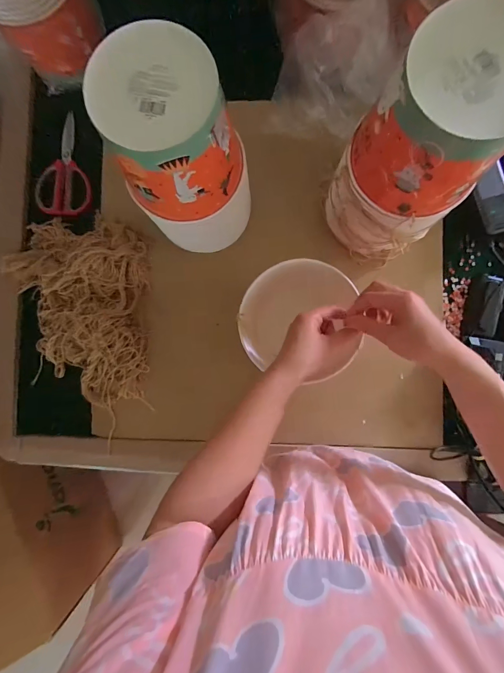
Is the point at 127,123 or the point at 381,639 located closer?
the point at 381,639

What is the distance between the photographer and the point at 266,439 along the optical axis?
373mm

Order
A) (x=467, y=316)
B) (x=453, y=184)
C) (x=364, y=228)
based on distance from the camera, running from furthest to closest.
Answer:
(x=467, y=316) → (x=364, y=228) → (x=453, y=184)

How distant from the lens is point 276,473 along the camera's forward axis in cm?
41.3

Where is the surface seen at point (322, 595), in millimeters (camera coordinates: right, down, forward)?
(47, 174, 221)

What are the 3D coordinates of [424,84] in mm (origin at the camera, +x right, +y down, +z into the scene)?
(150, -219, 288)

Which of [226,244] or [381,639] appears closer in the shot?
[381,639]

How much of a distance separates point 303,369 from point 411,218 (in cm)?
23.1

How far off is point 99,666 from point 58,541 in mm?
1146

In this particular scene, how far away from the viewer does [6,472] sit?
1.020 m

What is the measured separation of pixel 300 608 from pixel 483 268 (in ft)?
1.892

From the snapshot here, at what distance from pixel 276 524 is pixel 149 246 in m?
0.456

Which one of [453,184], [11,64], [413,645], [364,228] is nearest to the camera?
[413,645]

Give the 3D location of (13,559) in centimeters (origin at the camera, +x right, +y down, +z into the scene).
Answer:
(-71.5, 66.6, 99.1)

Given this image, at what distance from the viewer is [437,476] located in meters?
0.601

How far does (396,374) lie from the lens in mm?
559

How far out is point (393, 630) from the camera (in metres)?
0.201

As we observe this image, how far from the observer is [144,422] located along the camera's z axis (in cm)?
56.9

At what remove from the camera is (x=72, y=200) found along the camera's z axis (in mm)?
584

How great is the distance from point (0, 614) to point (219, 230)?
1.252 metres

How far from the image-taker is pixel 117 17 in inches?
19.94

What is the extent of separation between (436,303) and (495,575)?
420 millimetres

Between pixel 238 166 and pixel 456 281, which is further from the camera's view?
pixel 456 281
